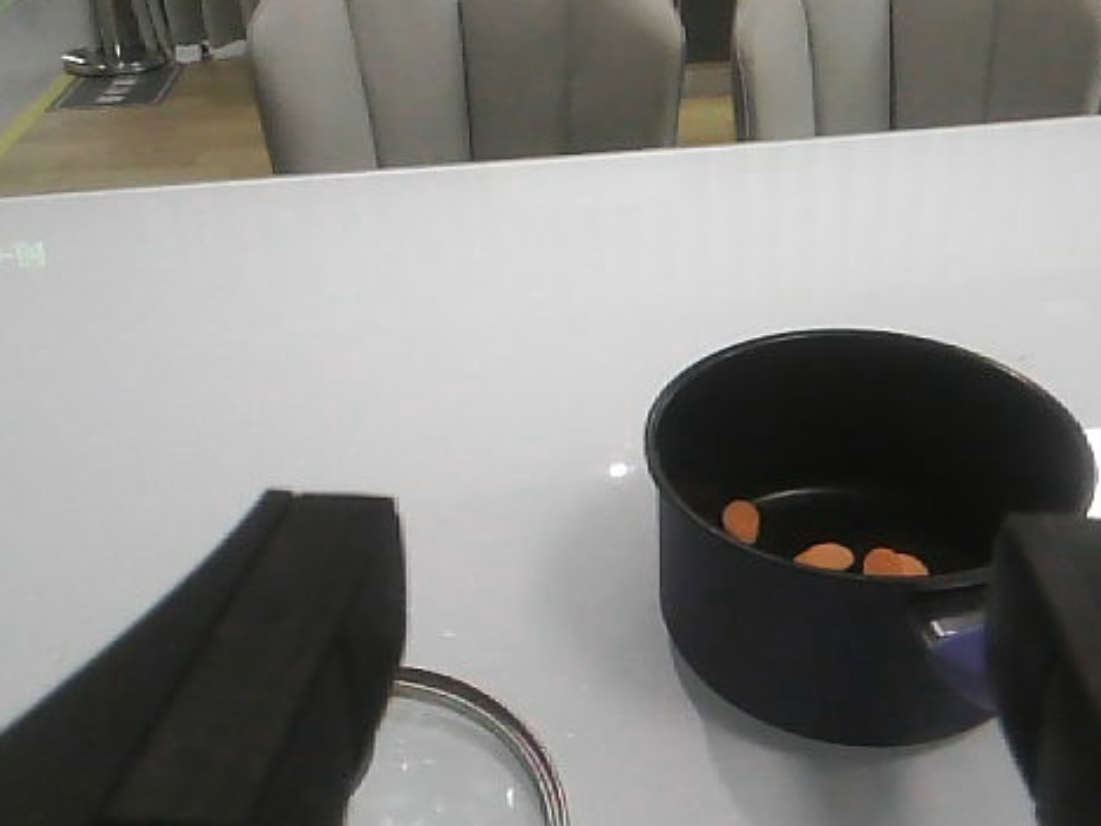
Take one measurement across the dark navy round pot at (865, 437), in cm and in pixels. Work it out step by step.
True size ~ 17.6 cm
Edges: (748, 713), (926, 340)
Size in the image = sqrt((926 - 748)**2 + (713 - 340)**2) = 413 px
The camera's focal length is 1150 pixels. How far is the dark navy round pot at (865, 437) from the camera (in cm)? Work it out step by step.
Distance = focal length * true size / size in the image = 1150 * 17.6 / 413 = 49.0 cm
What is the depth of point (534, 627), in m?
0.478
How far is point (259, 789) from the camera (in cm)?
7.4
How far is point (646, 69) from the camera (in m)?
1.344
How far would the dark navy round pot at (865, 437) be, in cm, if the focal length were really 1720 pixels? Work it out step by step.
Distance = focal length * true size / size in the image = 1720 * 17.6 / 413 = 73.3 cm
